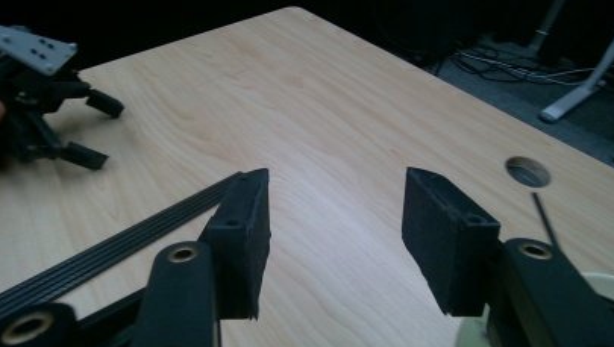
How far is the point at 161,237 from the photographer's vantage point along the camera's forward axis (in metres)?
0.316

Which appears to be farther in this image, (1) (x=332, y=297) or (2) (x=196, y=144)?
(2) (x=196, y=144)

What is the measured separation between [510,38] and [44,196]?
2.367 meters

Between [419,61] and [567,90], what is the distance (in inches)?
29.26

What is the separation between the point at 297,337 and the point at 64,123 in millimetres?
402

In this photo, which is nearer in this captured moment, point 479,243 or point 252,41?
point 479,243

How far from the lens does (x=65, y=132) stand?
416 mm

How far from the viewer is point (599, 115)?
58.48 inches

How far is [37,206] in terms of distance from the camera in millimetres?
338

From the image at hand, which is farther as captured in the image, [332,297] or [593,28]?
[593,28]

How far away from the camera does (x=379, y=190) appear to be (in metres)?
0.359

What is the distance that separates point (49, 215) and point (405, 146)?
0.396 m

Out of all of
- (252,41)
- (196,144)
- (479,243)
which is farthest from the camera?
(252,41)

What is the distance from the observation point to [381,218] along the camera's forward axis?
13.15 inches

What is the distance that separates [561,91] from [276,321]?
1.945 metres

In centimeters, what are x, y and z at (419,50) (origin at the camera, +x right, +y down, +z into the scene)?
(58.1, -63.6, 168.9)

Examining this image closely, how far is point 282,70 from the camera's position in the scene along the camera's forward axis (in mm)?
518

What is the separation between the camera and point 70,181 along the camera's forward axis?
361 millimetres

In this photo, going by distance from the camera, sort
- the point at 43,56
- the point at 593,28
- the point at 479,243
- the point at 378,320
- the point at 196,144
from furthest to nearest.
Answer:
the point at 593,28 → the point at 196,144 → the point at 43,56 → the point at 378,320 → the point at 479,243

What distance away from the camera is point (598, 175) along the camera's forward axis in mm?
379

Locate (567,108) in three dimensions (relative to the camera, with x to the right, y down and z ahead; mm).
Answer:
(1182, -296, 1471)

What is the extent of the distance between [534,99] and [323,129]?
63.05 inches

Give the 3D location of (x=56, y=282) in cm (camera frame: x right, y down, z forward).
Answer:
(-21.4, 9.3, 28.2)
